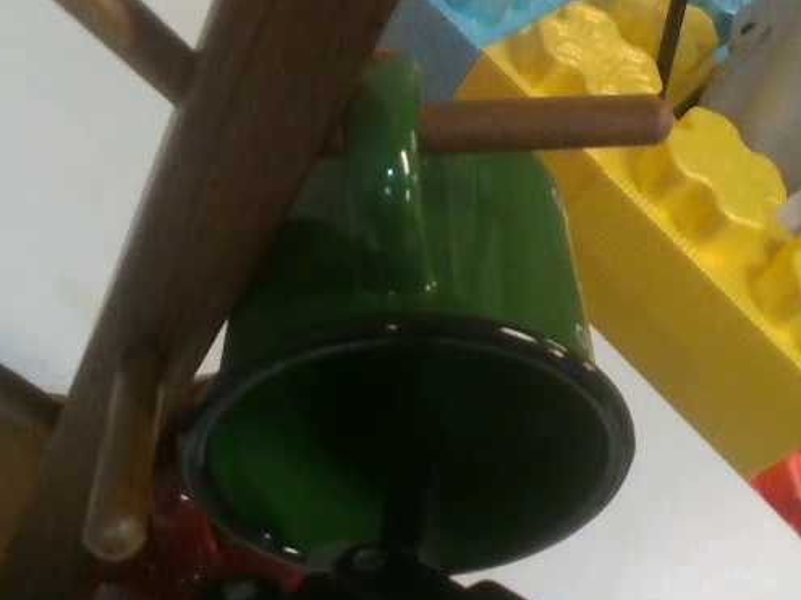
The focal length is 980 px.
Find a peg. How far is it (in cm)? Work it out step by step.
Location: (547, 120)
Edges: (419, 128), (671, 119)
Apparent size = √((671 - 419)² + (128 - 119)²) = 252 px
True size ≈ 4.3 cm
Depth = focal length · true size / apparent size = 980 · 4.3 / 252 = 16.7 cm
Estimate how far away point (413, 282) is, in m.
0.169
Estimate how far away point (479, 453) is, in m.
0.226
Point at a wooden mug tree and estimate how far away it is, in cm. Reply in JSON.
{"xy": [225, 243], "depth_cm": 17.8}
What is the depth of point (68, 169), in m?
0.456
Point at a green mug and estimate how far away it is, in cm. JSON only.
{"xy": [419, 325], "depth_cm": 16.5}
